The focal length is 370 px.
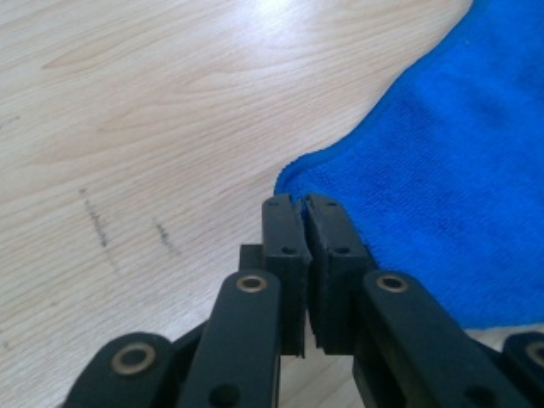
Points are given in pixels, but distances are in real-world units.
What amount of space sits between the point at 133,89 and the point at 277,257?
0.136 m

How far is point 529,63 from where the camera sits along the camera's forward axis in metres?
0.174

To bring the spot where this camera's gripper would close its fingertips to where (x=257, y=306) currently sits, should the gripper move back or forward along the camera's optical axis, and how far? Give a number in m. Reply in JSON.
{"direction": "back", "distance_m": 0.048}

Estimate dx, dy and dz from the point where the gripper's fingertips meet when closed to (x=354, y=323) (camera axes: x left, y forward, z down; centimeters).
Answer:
(-1.1, -3.5, 1.8)

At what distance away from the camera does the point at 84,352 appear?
4.79 inches

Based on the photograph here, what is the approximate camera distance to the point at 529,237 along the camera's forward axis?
0.122 metres

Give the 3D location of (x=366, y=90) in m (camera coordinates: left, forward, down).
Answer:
(-0.045, 0.176, -0.054)

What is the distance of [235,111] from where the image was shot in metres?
0.170

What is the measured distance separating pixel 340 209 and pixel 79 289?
0.099m

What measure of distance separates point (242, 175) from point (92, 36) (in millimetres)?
121

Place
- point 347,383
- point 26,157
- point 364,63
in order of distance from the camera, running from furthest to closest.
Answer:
point 364,63
point 26,157
point 347,383

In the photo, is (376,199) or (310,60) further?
(310,60)

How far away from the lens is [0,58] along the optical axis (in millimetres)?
186

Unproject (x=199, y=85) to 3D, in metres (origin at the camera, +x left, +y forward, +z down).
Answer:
(0.035, 0.178, -0.057)

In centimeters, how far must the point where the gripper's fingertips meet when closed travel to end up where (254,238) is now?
3.1

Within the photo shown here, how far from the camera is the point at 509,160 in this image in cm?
14.3

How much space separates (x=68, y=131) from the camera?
0.540 ft

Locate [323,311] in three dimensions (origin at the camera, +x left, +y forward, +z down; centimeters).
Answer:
(-1.1, 8.0, 2.3)

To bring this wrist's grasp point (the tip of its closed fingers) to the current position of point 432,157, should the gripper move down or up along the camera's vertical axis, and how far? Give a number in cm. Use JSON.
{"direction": "up", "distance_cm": 2.6}

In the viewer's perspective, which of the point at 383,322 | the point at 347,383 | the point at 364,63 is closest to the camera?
the point at 383,322

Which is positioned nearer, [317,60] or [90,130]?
[90,130]

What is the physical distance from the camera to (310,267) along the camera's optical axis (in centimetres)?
9.1

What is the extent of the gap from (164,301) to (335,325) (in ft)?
0.240

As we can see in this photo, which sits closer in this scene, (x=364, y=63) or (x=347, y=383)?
(x=347, y=383)

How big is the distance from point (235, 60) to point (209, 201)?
0.265ft

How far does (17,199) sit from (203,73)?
10.0 cm

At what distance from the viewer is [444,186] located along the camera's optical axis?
0.136m
